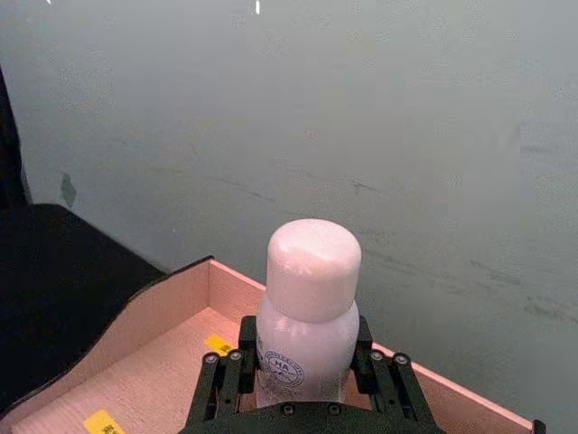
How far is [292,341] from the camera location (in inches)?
4.99

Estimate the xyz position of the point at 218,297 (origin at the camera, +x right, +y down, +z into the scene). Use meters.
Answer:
(-0.067, 0.078, 0.346)

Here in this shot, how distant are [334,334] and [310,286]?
0.96 inches

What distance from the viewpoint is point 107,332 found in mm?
268

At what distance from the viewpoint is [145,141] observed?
50.2 cm

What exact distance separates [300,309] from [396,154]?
0.673 ft

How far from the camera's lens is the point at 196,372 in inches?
11.11

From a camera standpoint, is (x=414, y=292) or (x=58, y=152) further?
(x=58, y=152)

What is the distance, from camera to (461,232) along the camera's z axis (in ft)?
0.905

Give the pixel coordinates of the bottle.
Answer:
[312,271]

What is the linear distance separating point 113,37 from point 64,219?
1.255 feet

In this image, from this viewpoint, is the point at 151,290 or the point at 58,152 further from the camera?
the point at 58,152

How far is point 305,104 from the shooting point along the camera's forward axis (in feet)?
1.079

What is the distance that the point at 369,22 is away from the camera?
0.273m

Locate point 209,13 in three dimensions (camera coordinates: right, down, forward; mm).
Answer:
(-80, -212, 367)

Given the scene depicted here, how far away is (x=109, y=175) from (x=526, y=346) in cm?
60.3

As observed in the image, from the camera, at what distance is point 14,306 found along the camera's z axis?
454 mm

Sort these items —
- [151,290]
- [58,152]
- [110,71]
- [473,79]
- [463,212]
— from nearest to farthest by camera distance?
1. [473,79]
2. [463,212]
3. [151,290]
4. [110,71]
5. [58,152]
